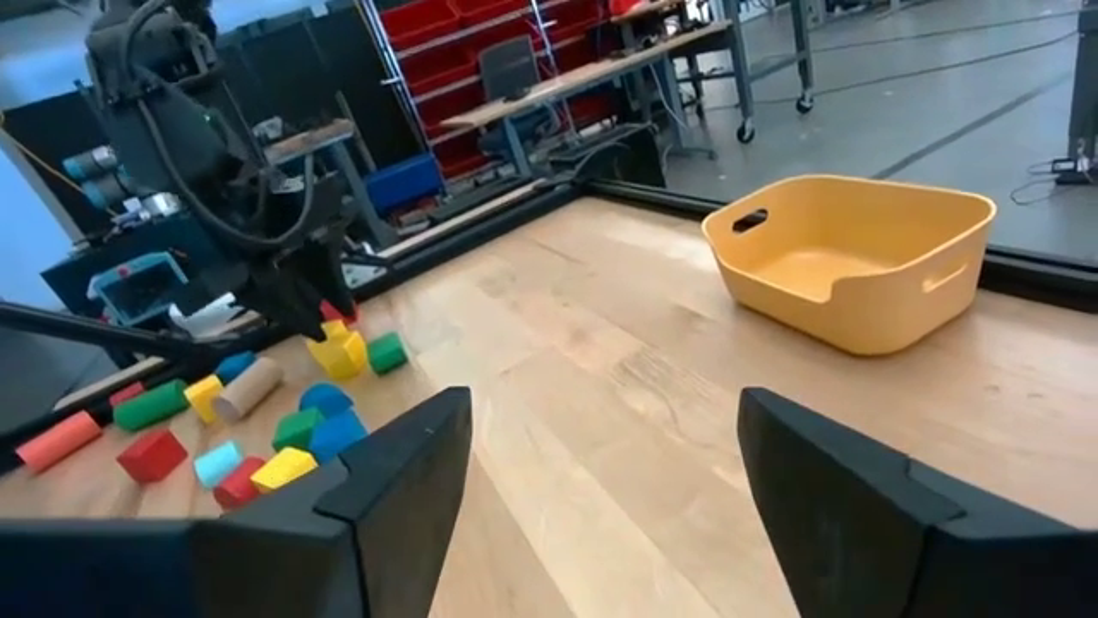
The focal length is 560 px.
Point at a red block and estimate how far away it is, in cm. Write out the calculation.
Location: (155, 454)
Endpoints: (138, 440), (167, 472)
Span in pixels = sqrt((167 - 138)**2 + (472 - 440)**2) = 43 px
True span ~ 3.4 cm
Distance = focal length * true span / span in pixels = 560 * 3.4 / 43 = 44.3 cm
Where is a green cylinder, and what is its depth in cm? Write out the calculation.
Location: (158, 404)
Endpoints: (116, 423), (184, 392)
Span in pixels = sqrt((184 - 116)**2 + (423 - 392)**2) = 75 px
True span ~ 6.8 cm
Distance = focal length * true span / span in pixels = 560 * 6.8 / 75 = 50.8 cm
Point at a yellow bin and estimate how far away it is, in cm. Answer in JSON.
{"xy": [867, 280], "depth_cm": 27.8}
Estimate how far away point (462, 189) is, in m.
3.809
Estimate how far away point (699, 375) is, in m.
0.346
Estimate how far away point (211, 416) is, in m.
0.512
